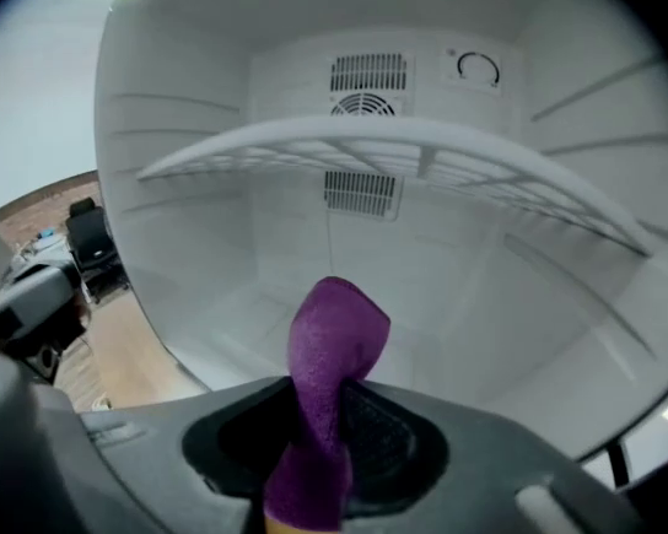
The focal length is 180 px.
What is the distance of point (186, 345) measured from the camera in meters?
0.197

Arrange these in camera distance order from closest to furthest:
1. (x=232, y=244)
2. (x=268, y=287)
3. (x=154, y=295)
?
(x=154, y=295), (x=232, y=244), (x=268, y=287)

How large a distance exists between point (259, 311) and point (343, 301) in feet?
0.679

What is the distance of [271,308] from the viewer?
11.02 inches

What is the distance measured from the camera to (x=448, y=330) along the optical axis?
24.0 centimetres

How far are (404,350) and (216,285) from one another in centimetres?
29.6

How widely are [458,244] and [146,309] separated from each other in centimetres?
39.1

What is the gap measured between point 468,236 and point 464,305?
3.54 inches

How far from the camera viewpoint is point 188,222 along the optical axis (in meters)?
0.199

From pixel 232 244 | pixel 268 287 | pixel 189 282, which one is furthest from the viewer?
pixel 268 287

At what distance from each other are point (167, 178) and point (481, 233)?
36.9cm

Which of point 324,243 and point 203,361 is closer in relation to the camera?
point 203,361

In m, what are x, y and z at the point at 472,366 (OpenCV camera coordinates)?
(0.158, 0.108, 0.167)

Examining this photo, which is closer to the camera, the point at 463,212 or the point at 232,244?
the point at 463,212

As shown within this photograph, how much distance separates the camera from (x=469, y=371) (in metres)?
0.167

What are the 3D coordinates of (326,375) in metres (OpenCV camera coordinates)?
(-0.004, 0.059, 0.092)

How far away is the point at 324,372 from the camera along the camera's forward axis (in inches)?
3.63

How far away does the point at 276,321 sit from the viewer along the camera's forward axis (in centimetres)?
25.8

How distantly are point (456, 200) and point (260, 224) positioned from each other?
28.2 centimetres

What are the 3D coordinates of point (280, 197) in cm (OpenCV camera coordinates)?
(-8.0, -10.8, 26.8)

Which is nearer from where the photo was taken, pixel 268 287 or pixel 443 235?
pixel 443 235

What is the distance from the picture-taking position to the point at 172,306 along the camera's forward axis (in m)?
0.195

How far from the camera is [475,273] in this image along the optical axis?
0.202 metres
